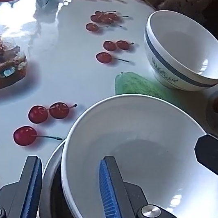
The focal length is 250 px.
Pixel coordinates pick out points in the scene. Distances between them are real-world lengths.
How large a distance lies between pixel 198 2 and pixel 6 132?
0.575 metres

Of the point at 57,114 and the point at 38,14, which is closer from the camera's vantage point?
the point at 57,114

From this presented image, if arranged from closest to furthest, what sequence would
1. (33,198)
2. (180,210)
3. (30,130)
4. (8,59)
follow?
(33,198), (180,210), (30,130), (8,59)

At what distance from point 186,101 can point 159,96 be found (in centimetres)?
3.9

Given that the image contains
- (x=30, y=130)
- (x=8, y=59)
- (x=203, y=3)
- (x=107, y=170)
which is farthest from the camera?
(x=203, y=3)

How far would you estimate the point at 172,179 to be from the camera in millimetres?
172

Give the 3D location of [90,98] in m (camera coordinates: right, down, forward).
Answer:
(-0.018, -0.011, 0.252)

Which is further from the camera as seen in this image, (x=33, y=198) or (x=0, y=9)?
(x=0, y=9)

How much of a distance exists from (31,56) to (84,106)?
0.265 feet

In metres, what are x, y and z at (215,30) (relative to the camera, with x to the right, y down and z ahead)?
(0.455, -0.318, 0.950)

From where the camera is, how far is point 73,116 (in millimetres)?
233

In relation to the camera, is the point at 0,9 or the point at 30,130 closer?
the point at 30,130

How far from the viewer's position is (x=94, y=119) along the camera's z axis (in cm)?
15.8

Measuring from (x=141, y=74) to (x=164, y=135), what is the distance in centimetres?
13.3

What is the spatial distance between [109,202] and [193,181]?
0.310 feet

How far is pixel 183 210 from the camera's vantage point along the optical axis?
15.7 cm

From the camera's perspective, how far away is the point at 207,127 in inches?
11.37

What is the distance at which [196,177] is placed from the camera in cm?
16.7

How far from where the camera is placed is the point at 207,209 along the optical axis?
0.149m

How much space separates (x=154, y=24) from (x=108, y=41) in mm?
66

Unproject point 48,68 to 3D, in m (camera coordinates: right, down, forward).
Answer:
(-0.063, -0.042, 0.256)

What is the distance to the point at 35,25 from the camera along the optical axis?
289 millimetres

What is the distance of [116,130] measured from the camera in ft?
0.555
